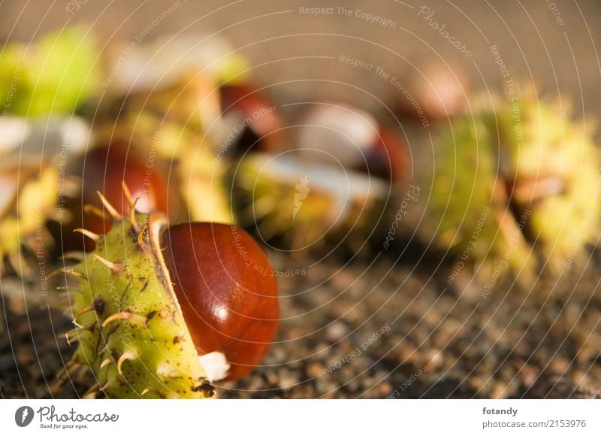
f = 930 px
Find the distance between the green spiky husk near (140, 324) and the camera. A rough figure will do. Maybe 20 centimeters.
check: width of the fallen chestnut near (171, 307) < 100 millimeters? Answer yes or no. yes
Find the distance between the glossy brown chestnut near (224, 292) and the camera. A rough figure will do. The glossy brown chestnut near (224, 292) sits about 21 centimeters away.
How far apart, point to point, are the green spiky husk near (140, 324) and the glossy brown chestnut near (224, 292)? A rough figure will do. Best guess: 2 centimeters.
